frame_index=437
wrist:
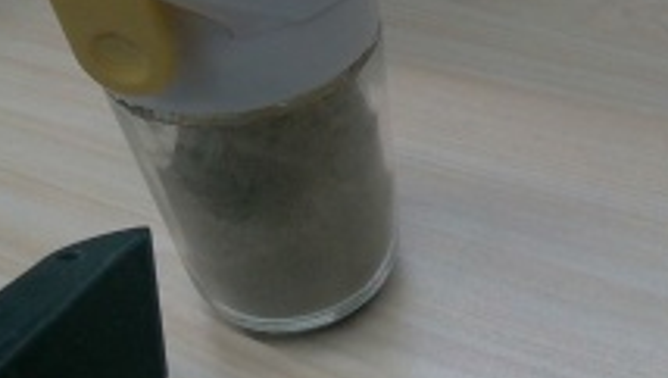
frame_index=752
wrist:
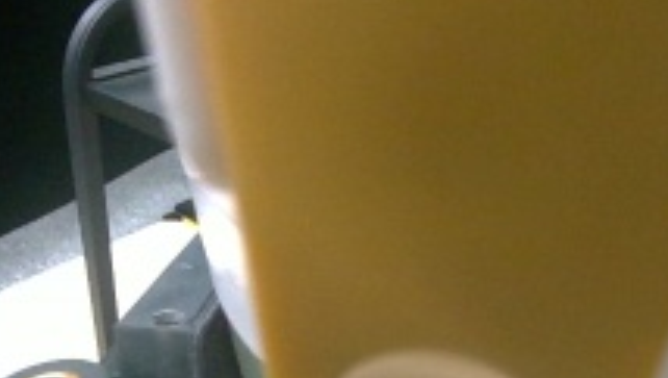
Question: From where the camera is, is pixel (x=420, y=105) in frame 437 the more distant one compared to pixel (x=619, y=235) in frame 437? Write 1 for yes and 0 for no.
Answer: 1

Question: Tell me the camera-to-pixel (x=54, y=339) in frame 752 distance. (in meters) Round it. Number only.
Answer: 0.58

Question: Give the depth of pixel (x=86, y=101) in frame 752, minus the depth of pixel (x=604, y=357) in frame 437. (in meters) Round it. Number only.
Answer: 0.20

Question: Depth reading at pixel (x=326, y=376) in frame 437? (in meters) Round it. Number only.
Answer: 0.17

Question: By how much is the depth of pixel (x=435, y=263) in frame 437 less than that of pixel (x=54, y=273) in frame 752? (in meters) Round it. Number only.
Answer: 0.46

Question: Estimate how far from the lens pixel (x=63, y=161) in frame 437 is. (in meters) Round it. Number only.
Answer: 0.26

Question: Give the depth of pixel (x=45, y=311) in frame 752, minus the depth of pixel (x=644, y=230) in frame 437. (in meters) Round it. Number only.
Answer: 0.42

